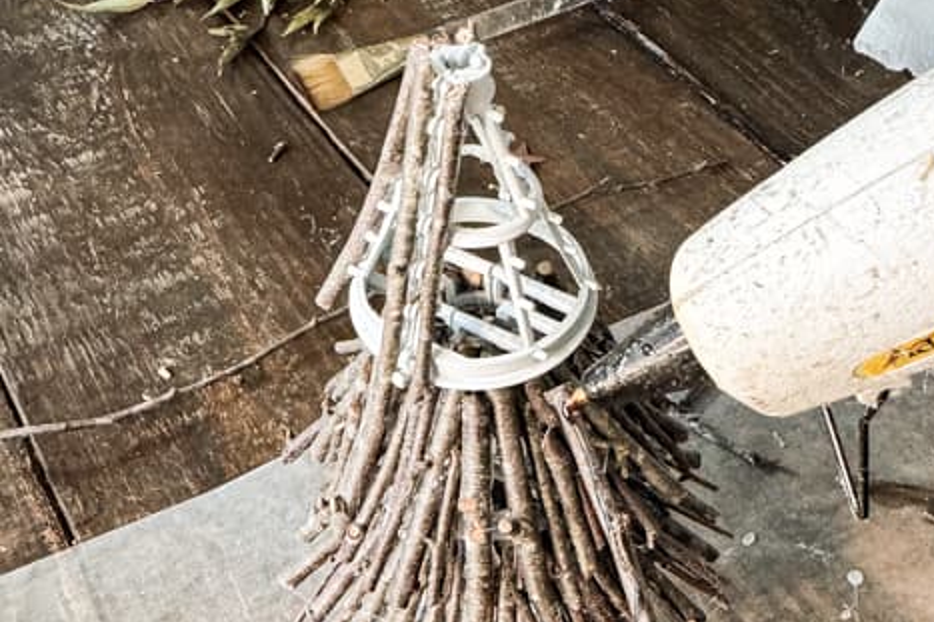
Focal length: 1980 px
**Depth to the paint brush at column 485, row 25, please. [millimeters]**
625

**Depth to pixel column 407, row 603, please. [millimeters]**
447

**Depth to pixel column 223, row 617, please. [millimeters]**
510

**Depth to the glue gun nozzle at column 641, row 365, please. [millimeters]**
413

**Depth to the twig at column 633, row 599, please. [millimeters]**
422

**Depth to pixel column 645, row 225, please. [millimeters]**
610

